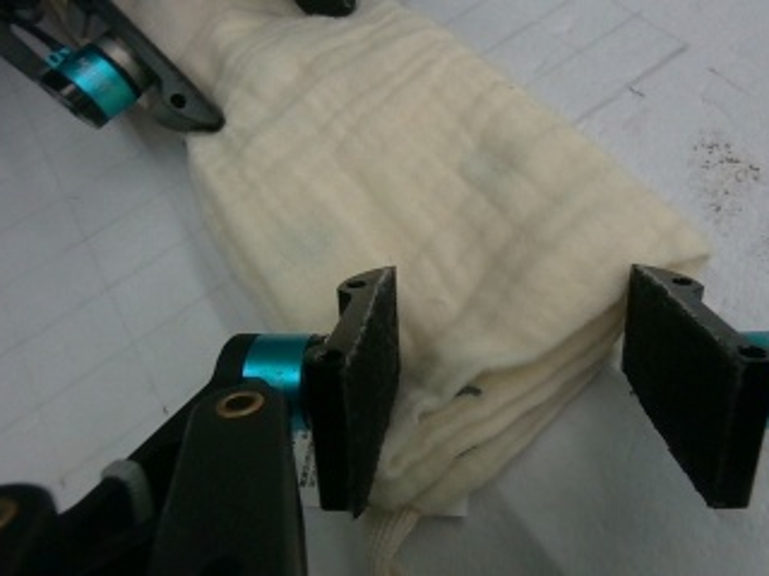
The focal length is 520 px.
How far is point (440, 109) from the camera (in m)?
0.134
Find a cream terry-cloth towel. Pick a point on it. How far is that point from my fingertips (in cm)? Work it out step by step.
Where the fingertips would meet: at (499, 317), depth ≈ 11.2 cm
Cream terry-cloth towel: at (385, 159), depth ≈ 12.5 cm
Forward = object depth - fingertip depth = 12.5 - 11.2 = 1.3 cm
Right of the fingertips ≈ -2.6 cm
Down from the fingertips ≈ -3.7 cm
Distance = sqrt(forward^2 + right^2 + down^2) = sqrt(1.3^2 + (-2.6)^2 + (-3.7)^2) = 4.7 cm
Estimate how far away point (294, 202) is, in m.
0.119
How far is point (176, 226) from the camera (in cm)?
13.9
